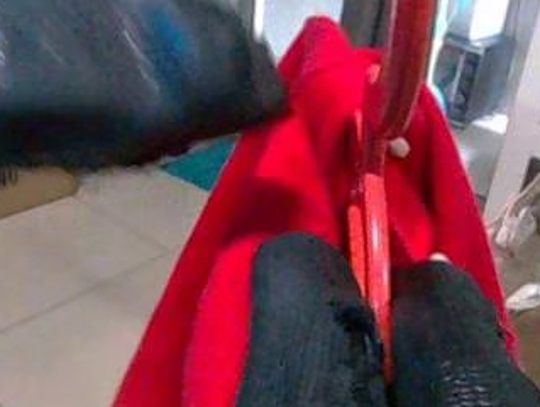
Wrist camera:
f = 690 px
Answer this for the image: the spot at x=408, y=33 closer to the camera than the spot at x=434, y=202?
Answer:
Yes.
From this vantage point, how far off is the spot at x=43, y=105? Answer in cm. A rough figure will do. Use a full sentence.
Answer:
In camera coordinates, the spot at x=43, y=105 has a depth of 9 cm.
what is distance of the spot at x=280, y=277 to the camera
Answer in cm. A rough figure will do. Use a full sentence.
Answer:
Looking through the camera, the spot at x=280, y=277 is about 8 cm away.
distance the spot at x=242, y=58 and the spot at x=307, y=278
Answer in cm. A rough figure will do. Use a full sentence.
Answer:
The Euclidean distance from the spot at x=242, y=58 to the spot at x=307, y=278 measures 4 cm.
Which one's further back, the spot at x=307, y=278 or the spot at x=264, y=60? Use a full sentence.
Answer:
Of the spot at x=307, y=278 and the spot at x=264, y=60, the one with the larger depth is the spot at x=264, y=60.
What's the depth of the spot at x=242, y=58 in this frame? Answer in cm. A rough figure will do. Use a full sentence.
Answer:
From the viewpoint of this photo, the spot at x=242, y=58 is 10 cm away.
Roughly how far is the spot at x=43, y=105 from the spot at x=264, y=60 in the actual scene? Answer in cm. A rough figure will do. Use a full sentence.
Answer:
A straight line from the spot at x=43, y=105 to the spot at x=264, y=60 would be 3 cm long.
